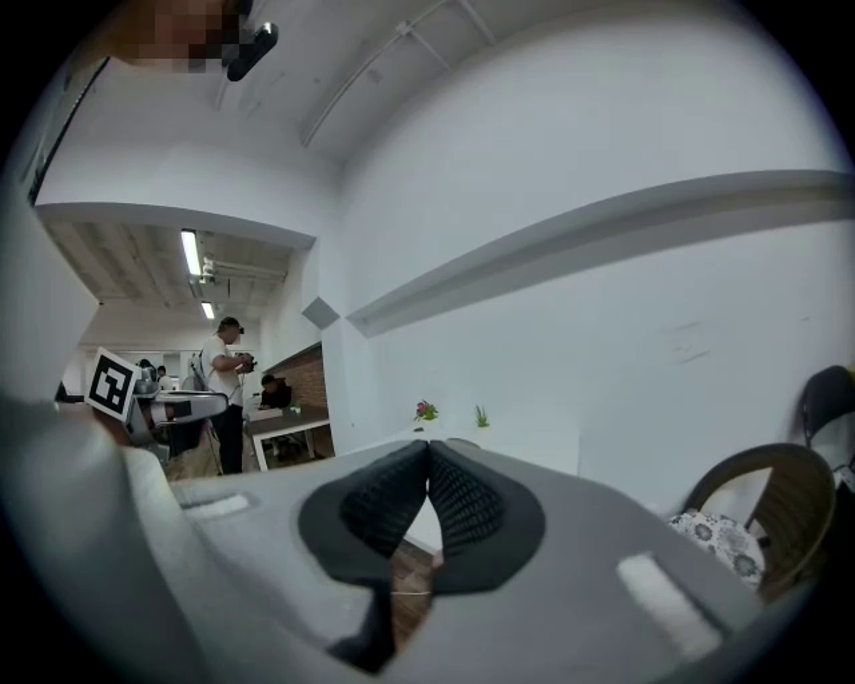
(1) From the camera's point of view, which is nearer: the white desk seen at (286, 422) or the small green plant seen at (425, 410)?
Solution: The small green plant.
